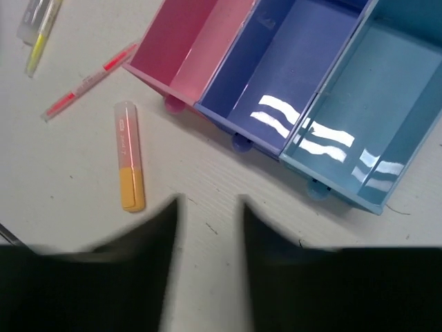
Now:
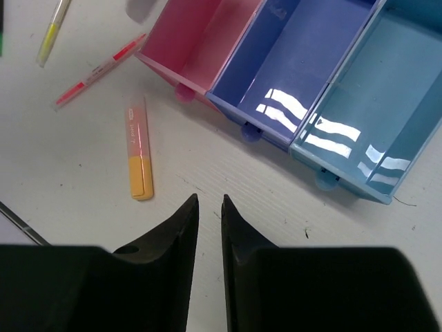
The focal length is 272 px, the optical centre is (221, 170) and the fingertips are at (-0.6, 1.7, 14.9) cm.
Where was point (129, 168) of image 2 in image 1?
[120, 180]
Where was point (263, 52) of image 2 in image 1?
[253, 62]
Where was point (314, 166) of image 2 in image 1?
[305, 176]
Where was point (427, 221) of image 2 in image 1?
[421, 230]
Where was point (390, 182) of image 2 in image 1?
[383, 188]
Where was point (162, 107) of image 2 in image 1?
[153, 117]
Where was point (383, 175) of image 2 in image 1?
[377, 179]
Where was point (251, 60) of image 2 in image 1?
[240, 70]
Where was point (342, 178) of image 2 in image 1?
[332, 189]
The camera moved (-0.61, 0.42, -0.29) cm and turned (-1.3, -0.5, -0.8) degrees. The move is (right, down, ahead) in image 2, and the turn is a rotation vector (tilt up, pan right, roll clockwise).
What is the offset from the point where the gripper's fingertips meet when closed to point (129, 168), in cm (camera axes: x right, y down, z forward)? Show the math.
Same point in image 1: (120, 180)
Lens distortion: small
With the camera's turn undone = (120, 180) rotated by (1.3, 0.5, 0.8) degrees = (123, 172)
Shift in x = 123 - 129 = -6 px, too small to triangulate
Estimated depth ≈ 28.6 cm
Right of the camera = (x - centre x) * depth / focal length = (129 - 221) * 28.6 / 272 = -9.7 cm
Down from the camera = (y - centre y) * depth / focal length = (168 - 170) * 28.6 / 272 = -0.2 cm
From the fingertips = (right, down, depth) - fingertips = (-9.7, -0.2, 28.6) - (-0.6, 1.7, 14.9) = (-9.1, -1.9, 13.7) cm
Would the fingertips close on that exact spot? no
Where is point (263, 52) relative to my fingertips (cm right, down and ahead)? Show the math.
Same point in image 1: (253, 62)
Lens distortion: small
With the camera's turn undone = (253, 62) rotated by (1.3, 0.5, 0.8) degrees = (257, 55)
Shift in x = 257 - 263 = -6 px, too small to triangulate
Estimated depth ≈ 25.6 cm
Right of the camera = (x - centre x) * depth / focal length = (263 - 221) * 25.6 / 272 = 4.0 cm
Down from the camera = (y - centre y) * depth / focal length = (52 - 170) * 25.6 / 272 = -11.1 cm
From the fingertips = (right, down, depth) - fingertips = (4.0, -11.1, 25.6) - (-0.6, 1.7, 14.9) = (4.6, -12.8, 10.7) cm
Would the fingertips close on that exact spot? no
